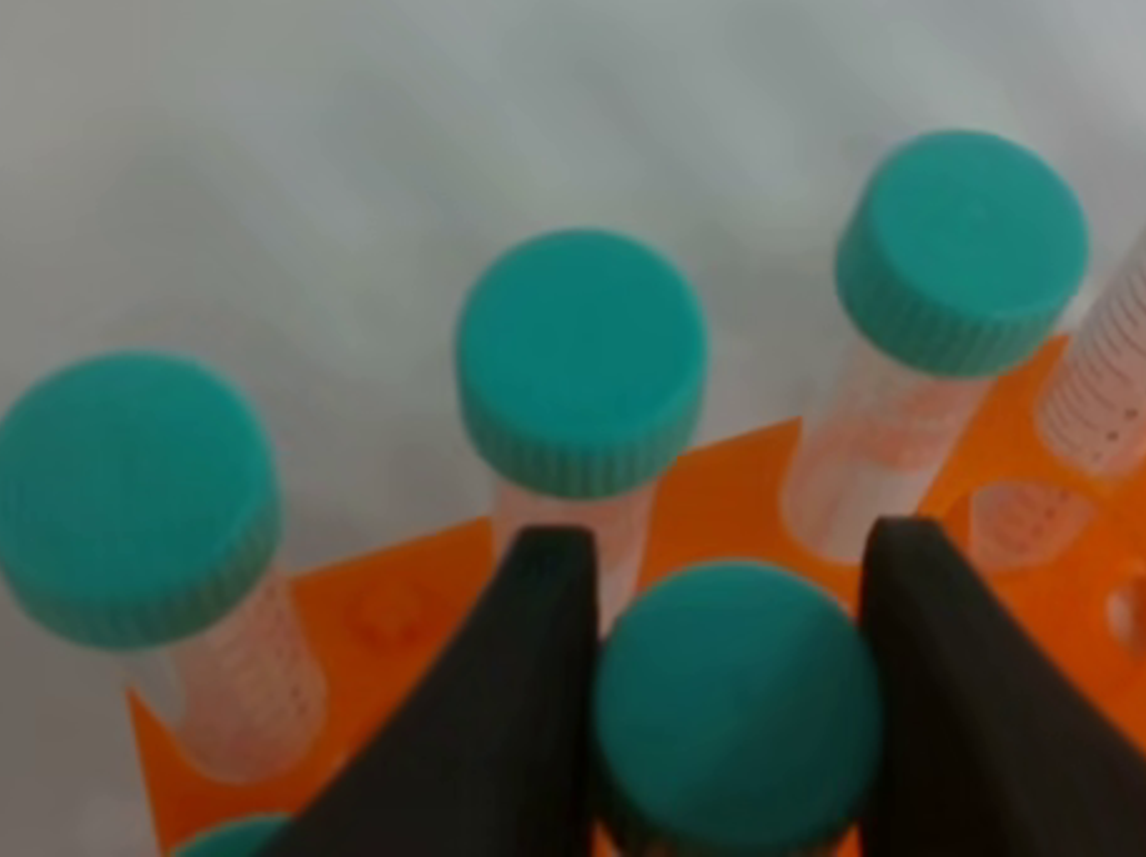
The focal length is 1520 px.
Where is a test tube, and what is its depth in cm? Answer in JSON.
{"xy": [733, 720], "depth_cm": 10.0}
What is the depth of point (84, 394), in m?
0.124
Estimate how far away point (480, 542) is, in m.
0.189
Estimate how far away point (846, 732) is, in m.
0.101
